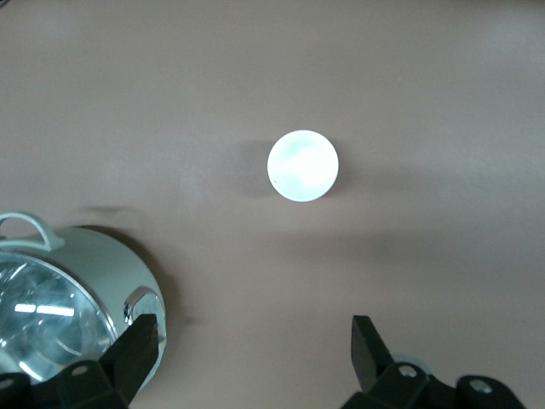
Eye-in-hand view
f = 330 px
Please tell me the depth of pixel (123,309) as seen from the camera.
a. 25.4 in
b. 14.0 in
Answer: b
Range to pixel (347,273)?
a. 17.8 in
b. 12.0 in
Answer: a
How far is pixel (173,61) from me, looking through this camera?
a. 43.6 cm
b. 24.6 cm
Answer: a
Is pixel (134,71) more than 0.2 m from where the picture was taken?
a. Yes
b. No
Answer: a
